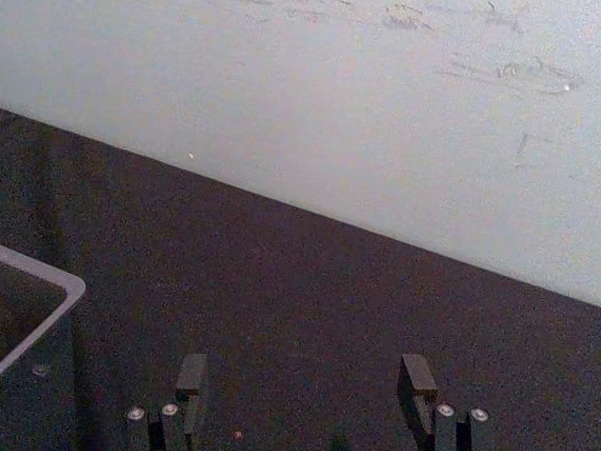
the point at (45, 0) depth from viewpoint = 38.7cm
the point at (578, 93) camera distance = 32.8cm
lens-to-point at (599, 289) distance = 39.6cm
